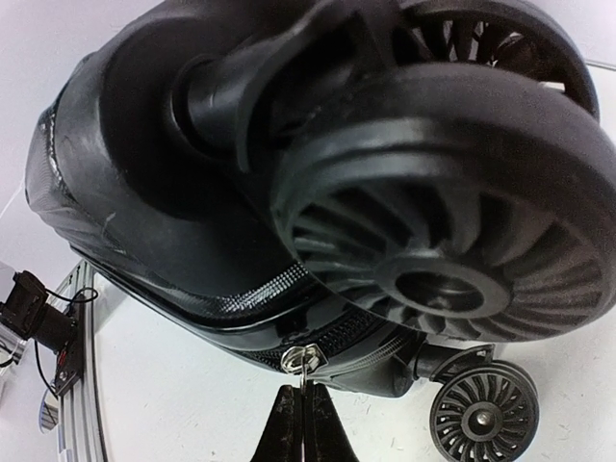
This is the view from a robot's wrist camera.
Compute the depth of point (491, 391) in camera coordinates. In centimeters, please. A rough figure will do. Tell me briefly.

It's roughly 13 centimeters from the lens.

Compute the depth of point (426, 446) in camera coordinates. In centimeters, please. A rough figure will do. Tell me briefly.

It's roughly 15 centimeters from the lens.

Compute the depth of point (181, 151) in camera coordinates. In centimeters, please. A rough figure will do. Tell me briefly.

It's roughly 6 centimeters from the lens.

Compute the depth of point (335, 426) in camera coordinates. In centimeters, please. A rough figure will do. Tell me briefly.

It's roughly 7 centimeters from the lens.

